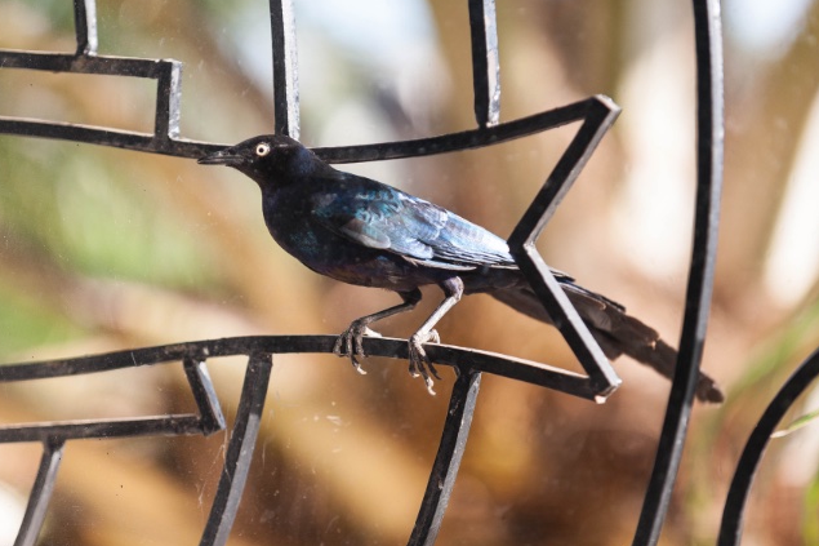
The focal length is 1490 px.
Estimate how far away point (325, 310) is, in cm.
115.0
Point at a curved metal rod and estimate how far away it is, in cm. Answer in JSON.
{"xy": [223, 497], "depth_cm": 96.0}
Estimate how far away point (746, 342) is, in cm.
106.8
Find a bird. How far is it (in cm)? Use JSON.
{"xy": [412, 256], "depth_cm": 88.0}
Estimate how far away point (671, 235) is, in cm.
108.8
